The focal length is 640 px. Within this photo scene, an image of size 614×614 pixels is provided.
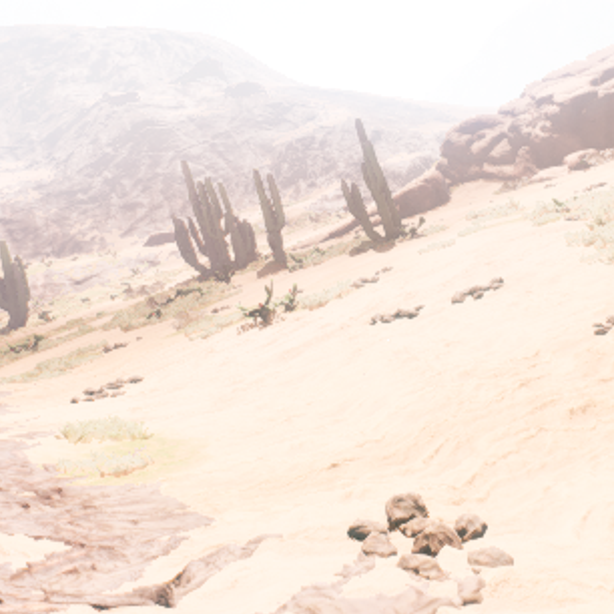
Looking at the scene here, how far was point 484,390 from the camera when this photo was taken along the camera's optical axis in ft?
15.3

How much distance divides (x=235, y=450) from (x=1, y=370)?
15.0m

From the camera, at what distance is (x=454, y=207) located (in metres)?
24.2

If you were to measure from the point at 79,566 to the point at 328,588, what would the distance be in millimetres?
827

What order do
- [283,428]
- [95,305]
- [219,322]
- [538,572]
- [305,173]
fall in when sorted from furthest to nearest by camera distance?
[305,173], [95,305], [219,322], [283,428], [538,572]

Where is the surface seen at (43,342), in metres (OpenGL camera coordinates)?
(-7.84, -0.78, -21.15)

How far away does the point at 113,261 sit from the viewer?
44.0 metres

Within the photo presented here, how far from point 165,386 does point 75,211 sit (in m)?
60.0

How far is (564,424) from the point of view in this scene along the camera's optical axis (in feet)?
12.3

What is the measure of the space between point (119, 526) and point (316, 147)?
6130 cm

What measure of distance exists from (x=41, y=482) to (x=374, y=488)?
7.21 ft

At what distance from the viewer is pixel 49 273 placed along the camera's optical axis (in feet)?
137

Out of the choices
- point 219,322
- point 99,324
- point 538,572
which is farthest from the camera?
point 99,324

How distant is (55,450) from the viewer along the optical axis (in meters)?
5.30

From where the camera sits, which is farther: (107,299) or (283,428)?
(107,299)

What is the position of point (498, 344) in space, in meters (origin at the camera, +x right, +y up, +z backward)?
(1.66, -0.29, -5.54)

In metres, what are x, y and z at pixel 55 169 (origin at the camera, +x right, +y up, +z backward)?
(-27.11, 15.55, -71.98)

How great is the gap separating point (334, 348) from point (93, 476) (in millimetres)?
3432

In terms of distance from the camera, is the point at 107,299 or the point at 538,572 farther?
the point at 107,299

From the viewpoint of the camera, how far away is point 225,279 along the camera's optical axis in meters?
23.8

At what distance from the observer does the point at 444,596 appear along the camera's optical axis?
80.7 inches

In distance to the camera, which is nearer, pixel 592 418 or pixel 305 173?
pixel 592 418

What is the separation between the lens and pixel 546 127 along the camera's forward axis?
26.0 meters
